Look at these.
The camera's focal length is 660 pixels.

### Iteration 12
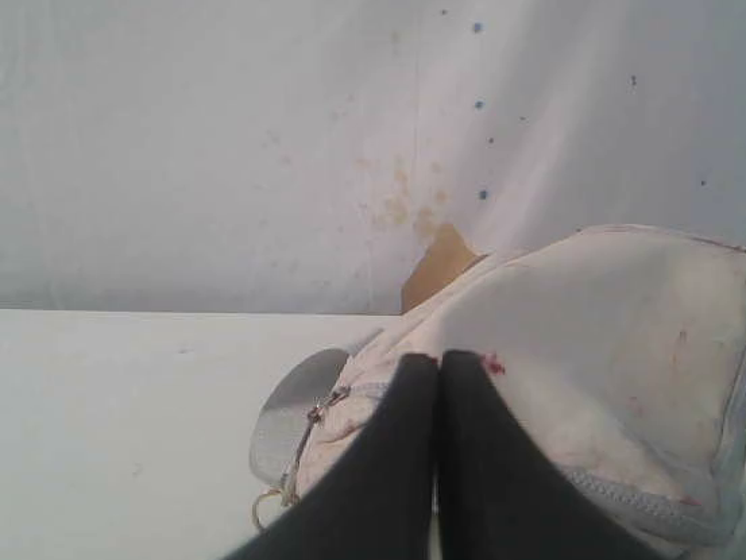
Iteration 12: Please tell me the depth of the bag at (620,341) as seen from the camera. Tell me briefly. 15.5in from the camera.

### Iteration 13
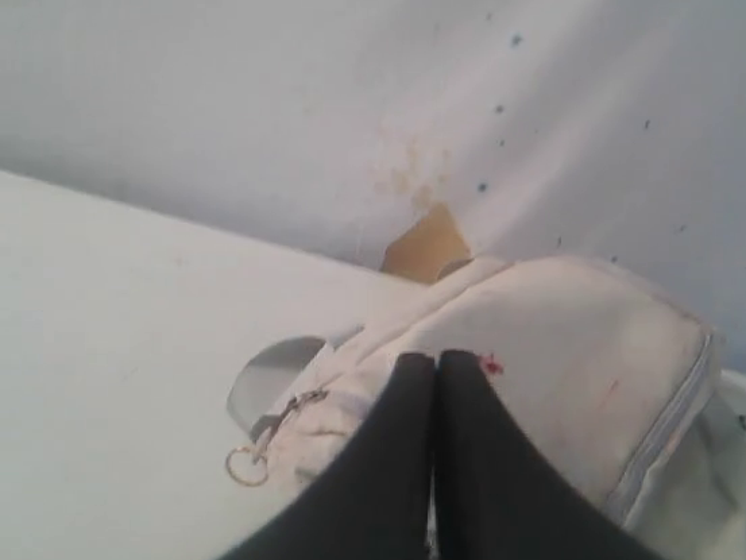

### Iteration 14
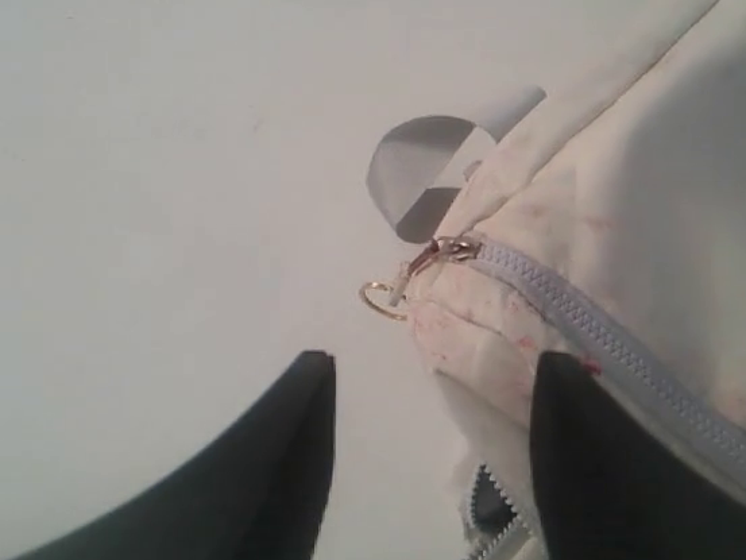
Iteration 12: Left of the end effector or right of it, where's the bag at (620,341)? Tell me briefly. right
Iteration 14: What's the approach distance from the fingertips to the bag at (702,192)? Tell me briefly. 6.5in from the fingertips.
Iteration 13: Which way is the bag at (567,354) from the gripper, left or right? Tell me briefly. From what I can see, right.
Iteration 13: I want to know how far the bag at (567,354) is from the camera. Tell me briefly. 20.5in.
